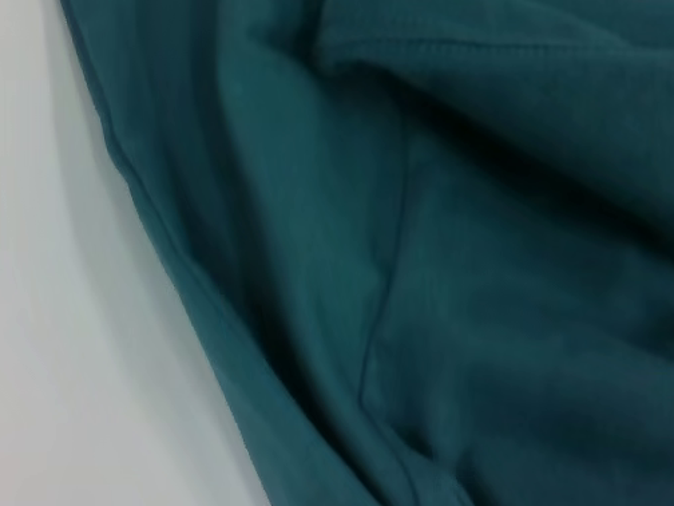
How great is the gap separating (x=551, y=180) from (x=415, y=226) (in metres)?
0.047

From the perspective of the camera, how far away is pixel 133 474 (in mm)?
197

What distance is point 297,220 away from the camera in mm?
221

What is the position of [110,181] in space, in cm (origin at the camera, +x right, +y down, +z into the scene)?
(-6.3, -2.0, 22.3)

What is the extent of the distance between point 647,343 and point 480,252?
54 millimetres

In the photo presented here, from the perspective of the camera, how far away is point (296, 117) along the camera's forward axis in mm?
234

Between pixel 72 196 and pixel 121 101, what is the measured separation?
0.031 m

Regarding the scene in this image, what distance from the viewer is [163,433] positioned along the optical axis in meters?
0.202

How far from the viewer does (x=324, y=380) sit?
21.1 cm

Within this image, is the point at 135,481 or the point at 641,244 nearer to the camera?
the point at 135,481

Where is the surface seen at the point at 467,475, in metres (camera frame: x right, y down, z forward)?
(0.034, 0.059, 0.219)

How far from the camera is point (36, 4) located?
0.236 m

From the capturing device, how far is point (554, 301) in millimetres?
241

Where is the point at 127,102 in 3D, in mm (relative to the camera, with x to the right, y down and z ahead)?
(-60, -43, 229)

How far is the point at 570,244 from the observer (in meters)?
0.250

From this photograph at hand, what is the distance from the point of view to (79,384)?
0.201 metres

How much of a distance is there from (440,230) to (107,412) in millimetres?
106

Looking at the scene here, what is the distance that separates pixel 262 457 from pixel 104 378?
0.044 m

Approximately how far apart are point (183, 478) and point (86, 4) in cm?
13.9
